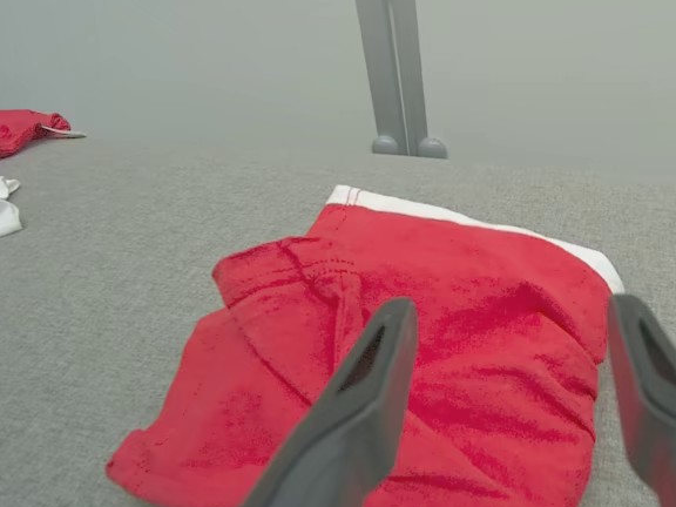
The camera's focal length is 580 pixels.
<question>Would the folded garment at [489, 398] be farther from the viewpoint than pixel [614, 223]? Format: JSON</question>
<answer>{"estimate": false}</answer>
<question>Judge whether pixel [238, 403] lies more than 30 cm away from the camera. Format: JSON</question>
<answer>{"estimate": false}</answer>
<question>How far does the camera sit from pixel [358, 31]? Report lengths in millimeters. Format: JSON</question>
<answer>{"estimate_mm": 764}</answer>
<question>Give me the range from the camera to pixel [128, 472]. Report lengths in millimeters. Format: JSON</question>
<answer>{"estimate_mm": 221}</answer>
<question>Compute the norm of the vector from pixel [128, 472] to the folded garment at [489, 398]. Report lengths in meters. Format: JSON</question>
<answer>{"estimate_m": 0.127}</answer>
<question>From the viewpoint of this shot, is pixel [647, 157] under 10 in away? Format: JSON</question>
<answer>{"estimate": false}</answer>
